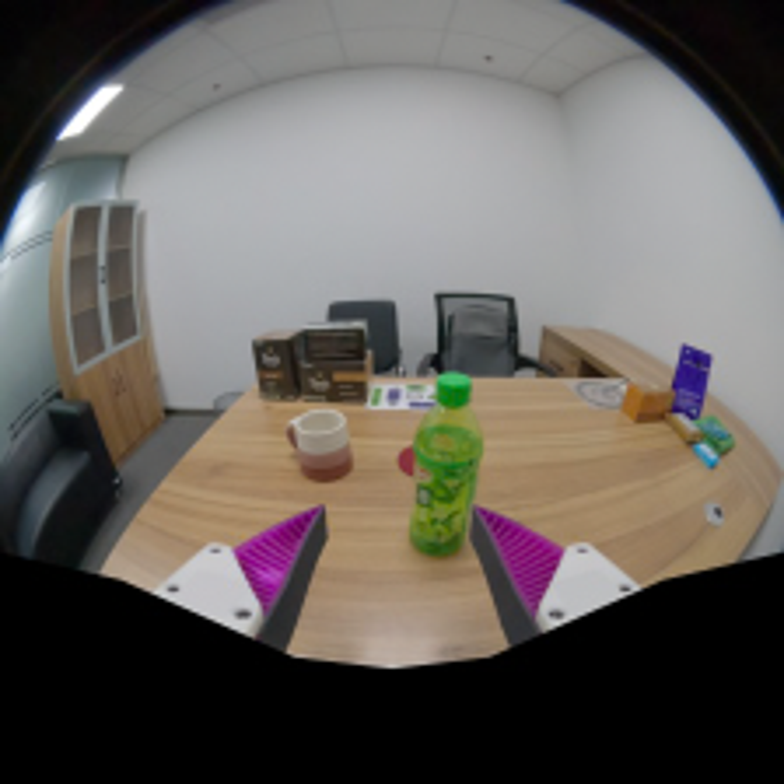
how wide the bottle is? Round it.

approx. 5cm

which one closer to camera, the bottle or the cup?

the bottle

